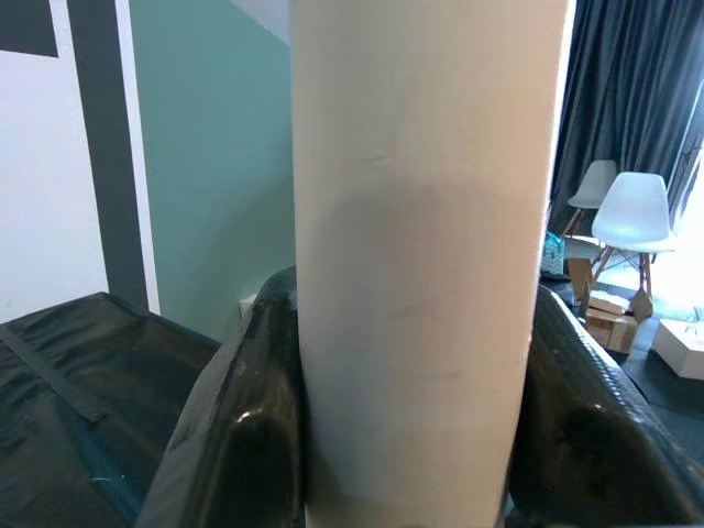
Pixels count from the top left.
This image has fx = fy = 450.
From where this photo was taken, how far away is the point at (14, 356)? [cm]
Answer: 56.3 cm
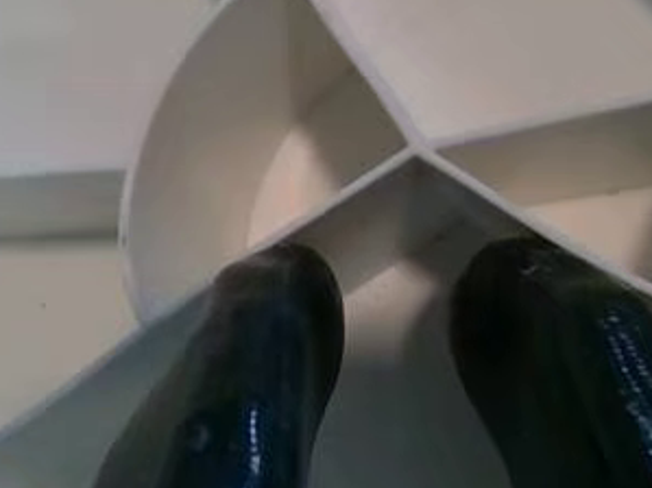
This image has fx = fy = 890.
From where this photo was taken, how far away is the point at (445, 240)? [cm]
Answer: 11.3 cm
